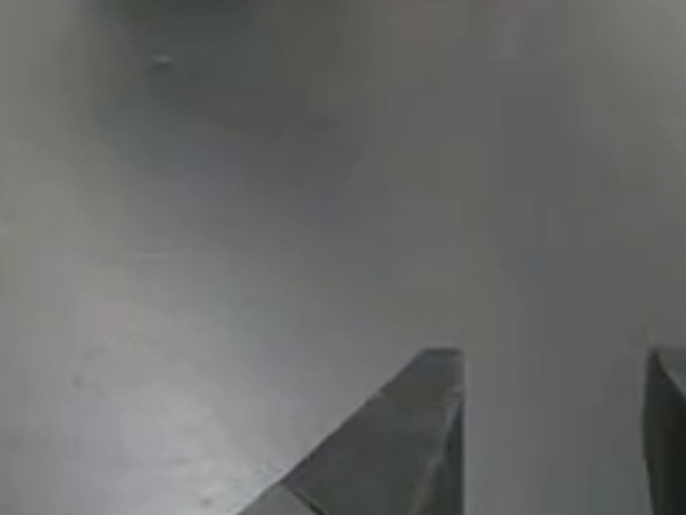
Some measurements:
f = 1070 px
The distance from the camera to the spot at (80, 278) is 9.1 inches.
The 3D distance between the spot at (80, 278) and the spot at (526, 74) comes to 5.0 inches.
In camera coordinates, the spot at (255, 153) has a depth of 10.0 inches.
The spot at (120, 143) has a depth from the camera of 9.7 inches.
The spot at (526, 74) has a depth from the camera of 11.1 inches.
The distance from the camera to the spot at (394, 236) comes out to 9.9 inches.
When the spot at (634, 120) and the spot at (61, 278) are compared by camera distance, the farther is the spot at (634, 120).
The spot at (255, 153) and the spot at (61, 278) sit about 2.1 inches from each other.
